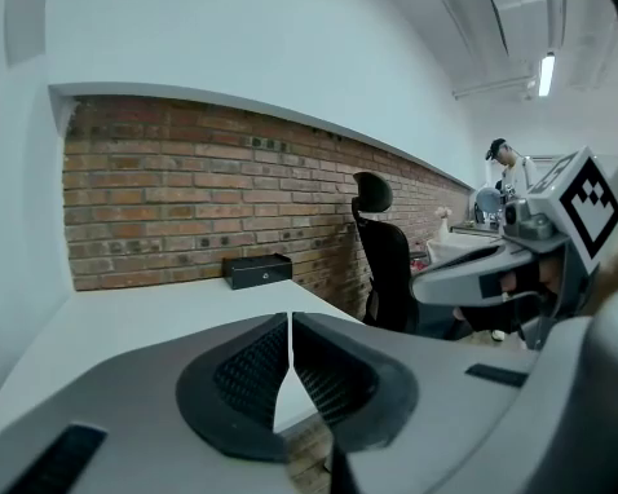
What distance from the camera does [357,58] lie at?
2.660 feet

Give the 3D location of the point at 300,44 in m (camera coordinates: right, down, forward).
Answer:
(-0.010, -0.880, 0.589)

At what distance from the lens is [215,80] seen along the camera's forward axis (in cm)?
44.7

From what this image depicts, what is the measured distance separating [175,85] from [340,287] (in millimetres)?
1255

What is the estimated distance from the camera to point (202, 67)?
0.407m

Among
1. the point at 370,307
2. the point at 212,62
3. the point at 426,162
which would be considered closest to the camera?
the point at 212,62

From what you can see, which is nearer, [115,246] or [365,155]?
[115,246]

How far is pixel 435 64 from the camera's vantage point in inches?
65.99

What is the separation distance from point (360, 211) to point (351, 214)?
0.240 meters

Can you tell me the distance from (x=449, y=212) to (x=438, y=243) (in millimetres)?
273

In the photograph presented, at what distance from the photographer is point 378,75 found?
943mm

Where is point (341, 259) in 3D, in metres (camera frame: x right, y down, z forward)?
(0.197, 0.075, 1.175)

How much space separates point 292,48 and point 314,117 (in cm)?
32.9

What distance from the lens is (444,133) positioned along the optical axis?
5.923ft

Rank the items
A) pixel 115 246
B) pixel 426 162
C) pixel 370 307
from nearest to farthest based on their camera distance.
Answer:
pixel 115 246 → pixel 370 307 → pixel 426 162

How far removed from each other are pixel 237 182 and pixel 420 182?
1786mm

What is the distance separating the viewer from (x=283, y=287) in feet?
2.321

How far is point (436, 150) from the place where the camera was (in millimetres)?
1646

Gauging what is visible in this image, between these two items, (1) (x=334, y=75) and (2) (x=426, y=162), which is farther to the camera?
(2) (x=426, y=162)

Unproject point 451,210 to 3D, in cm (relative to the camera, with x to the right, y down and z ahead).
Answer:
(217.8, -49.3, 263.2)

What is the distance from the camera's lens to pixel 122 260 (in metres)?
0.506

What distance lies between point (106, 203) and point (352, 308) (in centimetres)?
143.4
